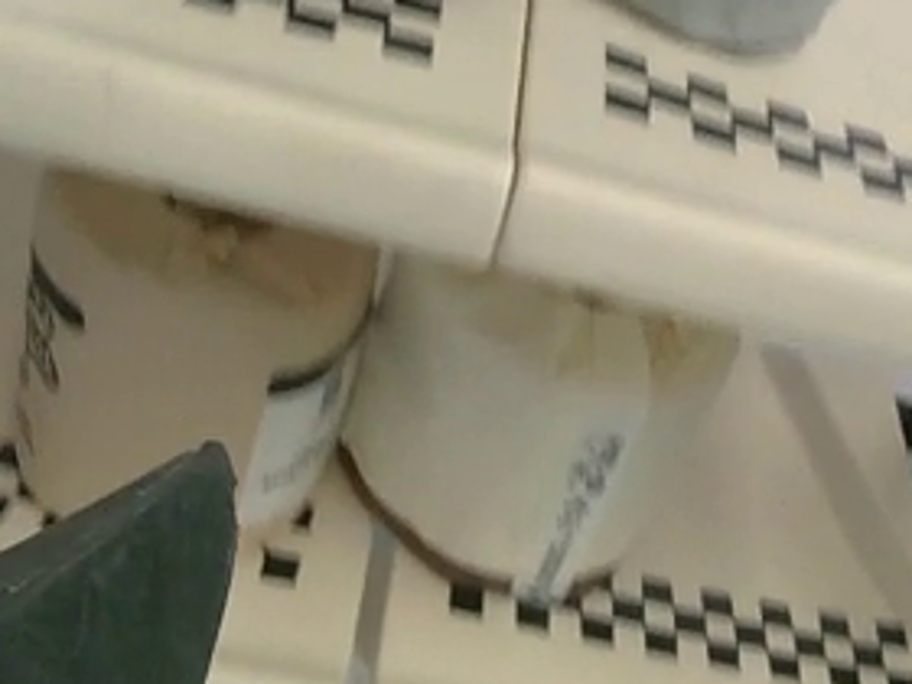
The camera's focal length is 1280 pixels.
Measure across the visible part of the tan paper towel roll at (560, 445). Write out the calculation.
Physical size ≈ 11.2 cm
Endpoints: (359, 394), (671, 474)
Size in the image = √((671 − 359)² + (474 − 394)²) = 322 px
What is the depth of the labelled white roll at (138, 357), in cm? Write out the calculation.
Physical size ≈ 9.9 cm
Endpoints: (27, 334), (342, 400)
Size in the image = √((342 − 27)² + (400 − 334)²) = 322 px
Depth = focal length × physical size / size in the image = 1280 × 9.9 / 322 = 39.4 cm
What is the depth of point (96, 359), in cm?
38.7
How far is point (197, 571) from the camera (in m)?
0.138
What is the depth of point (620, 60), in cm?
35.5
